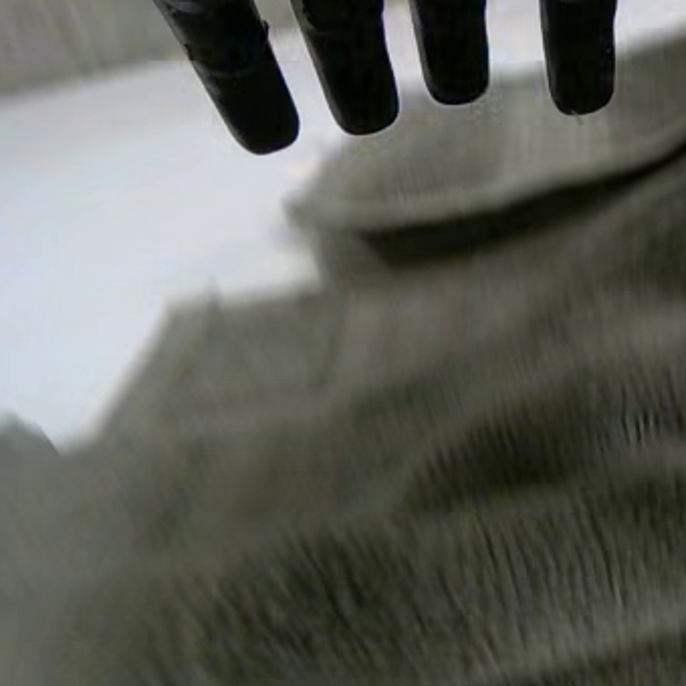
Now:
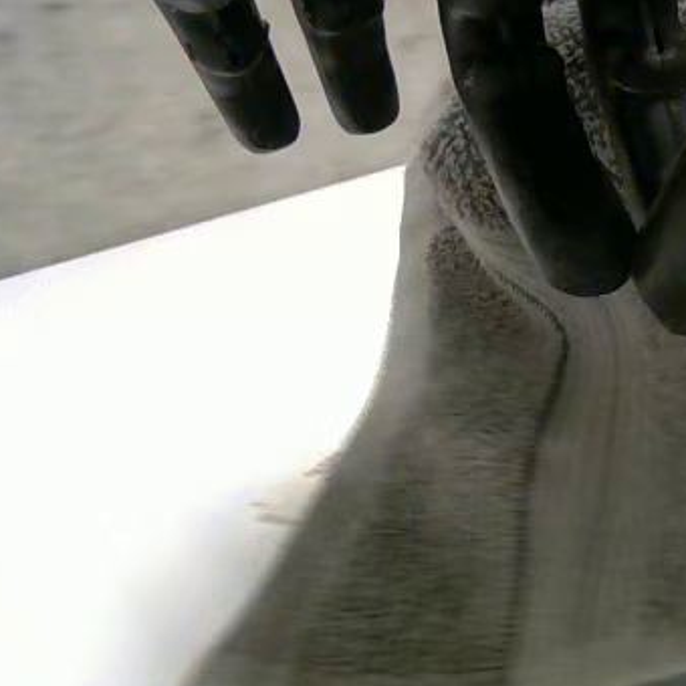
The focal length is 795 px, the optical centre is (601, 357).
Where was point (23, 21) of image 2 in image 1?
out of view
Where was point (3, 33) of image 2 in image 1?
out of view
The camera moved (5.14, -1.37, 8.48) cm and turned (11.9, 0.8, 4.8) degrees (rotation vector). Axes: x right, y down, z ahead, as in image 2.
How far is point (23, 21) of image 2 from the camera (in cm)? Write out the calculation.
In image 1: out of view, so can't triangulate
Depth ≈ 52.9 cm
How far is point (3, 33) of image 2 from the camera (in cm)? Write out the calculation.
In image 1: out of view, so can't triangulate
Depth ≈ 52.3 cm
